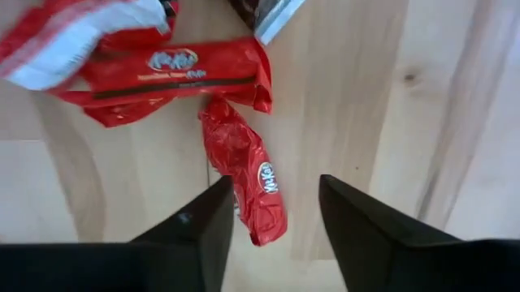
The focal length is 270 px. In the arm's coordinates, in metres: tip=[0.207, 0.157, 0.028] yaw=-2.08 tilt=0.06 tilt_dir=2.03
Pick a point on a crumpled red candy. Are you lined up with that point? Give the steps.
Crumpled red candy: at (243, 175)
Spot straight below the gripper: (281, 150)
Offset right in the image: about -0.019 m
Offset up in the image: about -0.001 m
Image right, in the arm's axes = (cos(yaw), sin(yaw)) = (cos(-2.08), sin(-2.08)) = (-0.487, -0.873)
Image up, in the arm's axes = (-sin(yaw), cos(yaw)) = (0.873, -0.487)
Move = offset right * image right + offset up * image up = -0.019 * (-0.487, -0.873) + (-0.001) * (0.873, -0.487) = (0.008, 0.017) m
Target = tip + move = (0.207, 0.157) + (0.008, 0.017) = (0.215, 0.174) m
Distance to move = sqrt(0.008^2 + 0.017^2) = 0.019 m
Lined up (within 0.02 m)? 0.019 < 0.02, so yes
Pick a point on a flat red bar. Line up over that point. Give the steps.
Flat red bar: at (175, 69)
Spot straight below the gripper: (281, 150)
Offset right in the image: about -0.044 m
Offset up in the image: about 0.045 m
Image right, in the arm's axes = (cos(yaw), sin(yaw)) = (cos(-2.08), sin(-2.08)) = (-0.487, -0.873)
Image up, in the arm's axes = (-sin(yaw), cos(yaw)) = (0.873, -0.487)
Move = offset right * image right + offset up * image up = -0.044 * (-0.487, -0.873) + 0.045 * (0.873, -0.487) = (0.061, 0.016) m
Target = tip + move = (0.207, 0.157) + (0.061, 0.016) = (0.268, 0.173) m
Distance to move = sqrt(0.061^2 + 0.016^2) = 0.063 m
Lined up already (within 0.02 m)? 0.063 >= 0.02, so no
